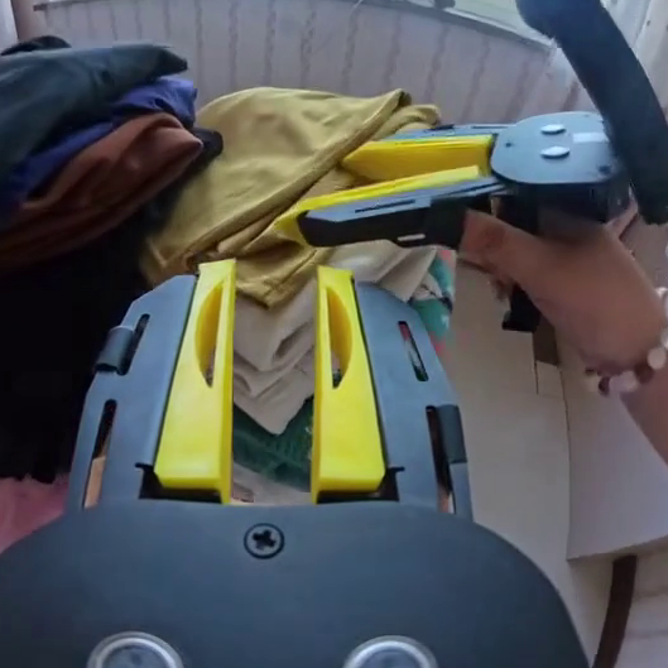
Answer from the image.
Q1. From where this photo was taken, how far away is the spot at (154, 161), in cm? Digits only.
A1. 22.0

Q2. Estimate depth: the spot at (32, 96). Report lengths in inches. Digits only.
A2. 5.4

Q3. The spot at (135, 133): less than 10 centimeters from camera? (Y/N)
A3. N

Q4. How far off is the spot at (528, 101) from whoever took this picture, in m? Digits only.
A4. 0.954

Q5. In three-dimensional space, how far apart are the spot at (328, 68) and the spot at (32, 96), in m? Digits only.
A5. 1.191

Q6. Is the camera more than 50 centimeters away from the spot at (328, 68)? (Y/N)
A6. Y

